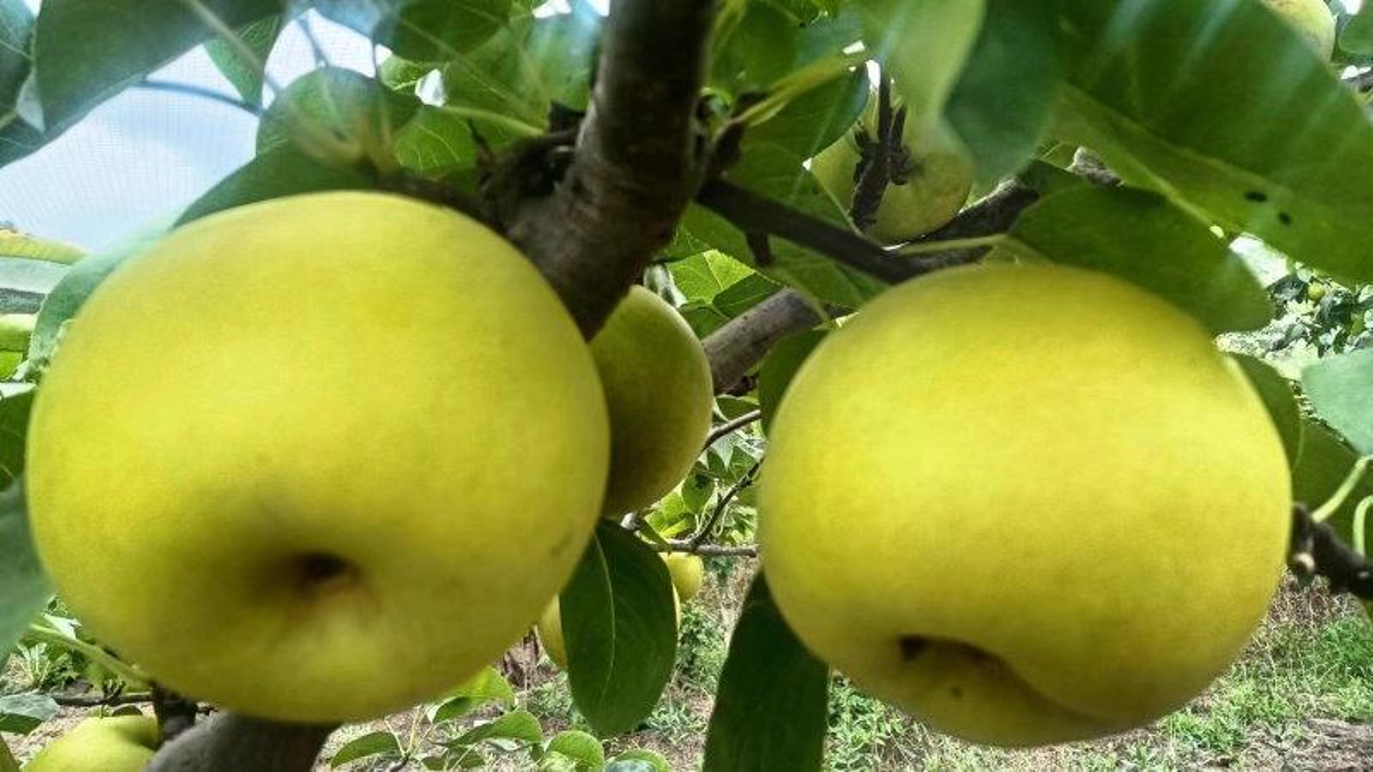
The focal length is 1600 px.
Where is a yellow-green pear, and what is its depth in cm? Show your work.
Position in the image: (316, 455)
Edges: (33, 522), (599, 388)
Span in pixels = √((599 − 33)² + (522 − 388)²) = 582 px
Physical span ≈ 9.8 cm
Depth = focal length × physical span ÷ span in pixels = 1600 × 9.8 ÷ 582 = 26.9 cm
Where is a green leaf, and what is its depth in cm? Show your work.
Position in the image: (1145, 251)
Edges: (1032, 206), (1269, 306)
Span in pixels = √((1269 − 1032)² + (306 − 206)²) = 257 px
Physical span ≈ 5.2 cm
Depth = focal length × physical span ÷ span in pixels = 1600 × 5.2 ÷ 257 = 32.4 cm
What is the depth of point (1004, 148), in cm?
28.5
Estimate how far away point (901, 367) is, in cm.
29.3
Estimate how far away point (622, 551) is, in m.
0.444
